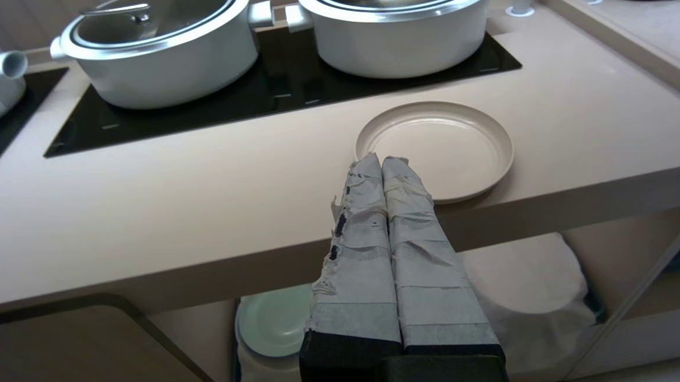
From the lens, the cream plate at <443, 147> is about 52cm away.
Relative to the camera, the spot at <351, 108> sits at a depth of 61cm.
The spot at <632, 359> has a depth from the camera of 100cm.
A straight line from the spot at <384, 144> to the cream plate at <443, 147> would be 8cm long.
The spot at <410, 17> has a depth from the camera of 56cm.
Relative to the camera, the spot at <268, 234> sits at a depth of 45cm.
